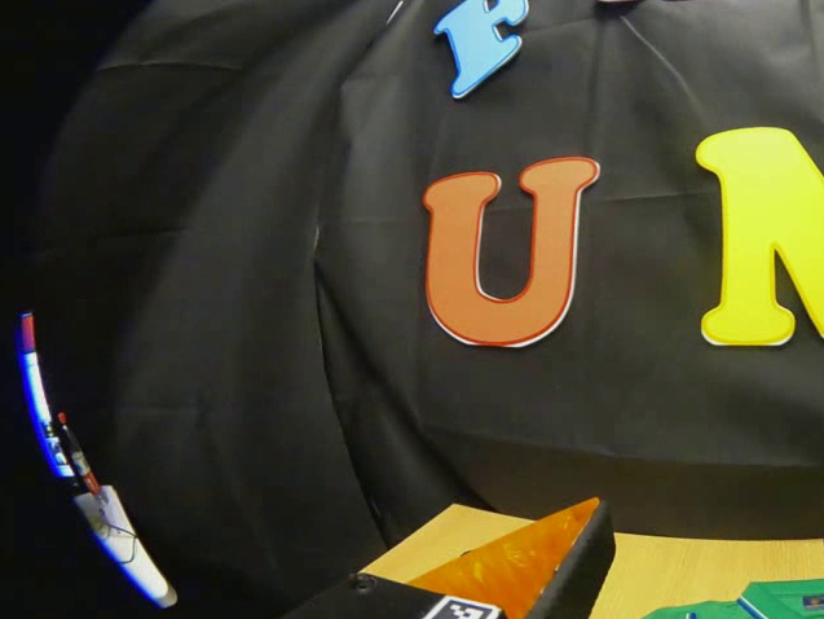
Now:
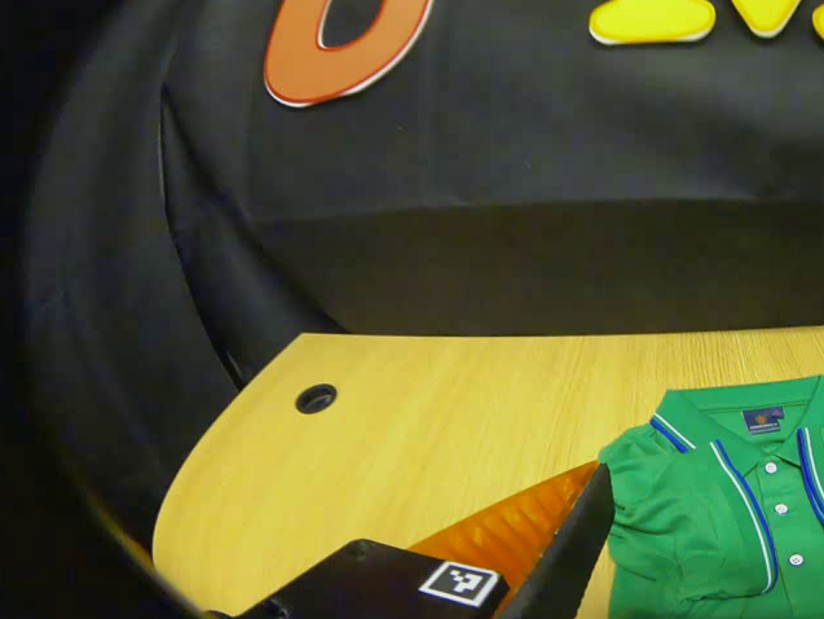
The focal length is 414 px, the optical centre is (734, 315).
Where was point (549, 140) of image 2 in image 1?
[677, 418]
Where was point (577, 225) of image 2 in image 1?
[695, 473]
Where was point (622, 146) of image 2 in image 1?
[730, 428]
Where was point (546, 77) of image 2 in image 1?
[673, 372]
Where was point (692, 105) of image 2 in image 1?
[780, 402]
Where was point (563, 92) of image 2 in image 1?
[687, 386]
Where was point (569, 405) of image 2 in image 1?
[680, 588]
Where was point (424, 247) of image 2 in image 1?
[573, 466]
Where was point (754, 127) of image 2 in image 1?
out of view
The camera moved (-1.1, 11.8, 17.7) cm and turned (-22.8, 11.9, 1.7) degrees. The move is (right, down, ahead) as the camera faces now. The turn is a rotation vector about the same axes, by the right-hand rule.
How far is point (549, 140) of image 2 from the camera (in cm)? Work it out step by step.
In image 1: (677, 418)
Lens distortion: too large to triangulate
Depth: about 29.6 cm
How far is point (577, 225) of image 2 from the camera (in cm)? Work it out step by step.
In image 1: (695, 473)
Lens distortion: too large to triangulate
Depth: about 34.6 cm
